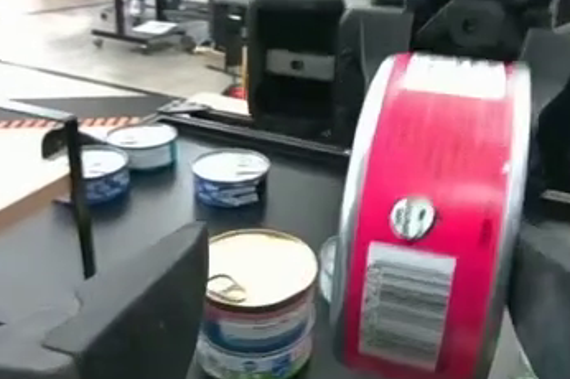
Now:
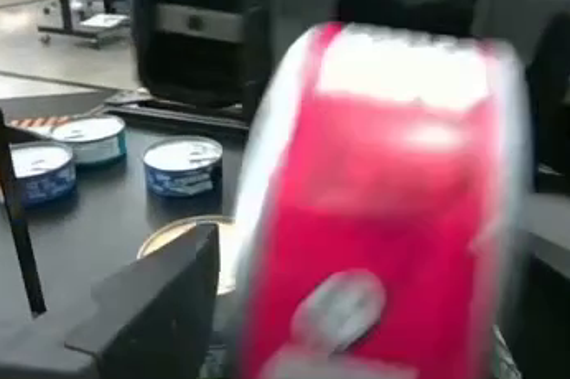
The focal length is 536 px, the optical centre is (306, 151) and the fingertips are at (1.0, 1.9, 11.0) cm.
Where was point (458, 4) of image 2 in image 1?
[508, 44]
